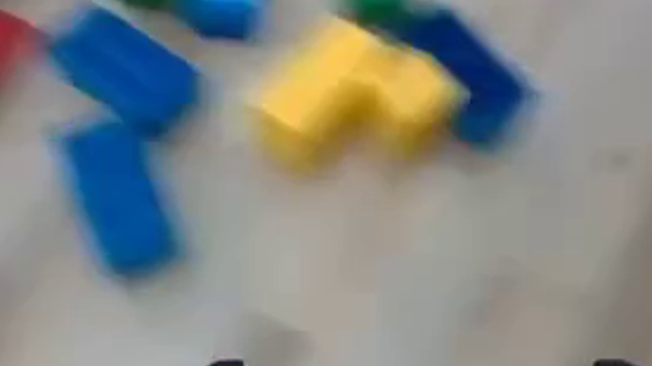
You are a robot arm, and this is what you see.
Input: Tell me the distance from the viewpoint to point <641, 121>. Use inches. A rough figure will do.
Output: I'd estimate 15 in.
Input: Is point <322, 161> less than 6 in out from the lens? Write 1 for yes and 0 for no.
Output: 0
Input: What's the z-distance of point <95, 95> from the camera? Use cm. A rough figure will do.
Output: Approximately 34 cm.
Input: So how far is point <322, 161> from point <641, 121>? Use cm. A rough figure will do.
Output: Best guess: 16 cm.
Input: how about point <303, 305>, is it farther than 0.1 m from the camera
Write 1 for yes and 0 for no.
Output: 1
